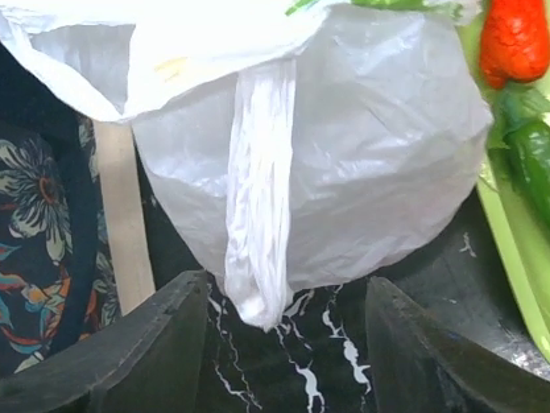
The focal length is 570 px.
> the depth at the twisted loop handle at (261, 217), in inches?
7 inches or so.
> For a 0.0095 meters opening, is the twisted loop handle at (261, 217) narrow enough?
no
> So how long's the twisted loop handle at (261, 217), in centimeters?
Roughly 9 centimeters at its longest.
